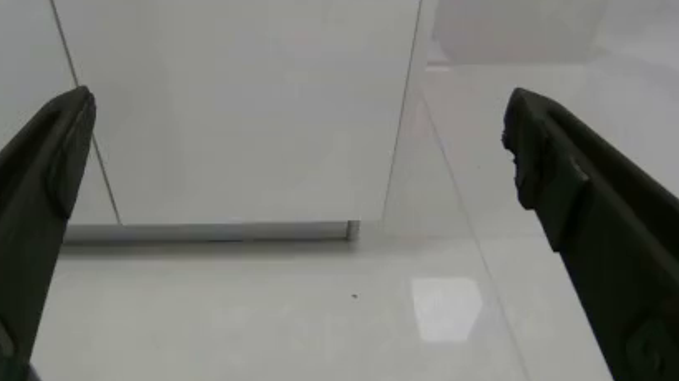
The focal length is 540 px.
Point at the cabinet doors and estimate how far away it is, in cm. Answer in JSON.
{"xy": [234, 2], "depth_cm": 56.2}
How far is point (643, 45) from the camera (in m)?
1.27
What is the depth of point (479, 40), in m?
1.29
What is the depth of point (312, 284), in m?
0.81
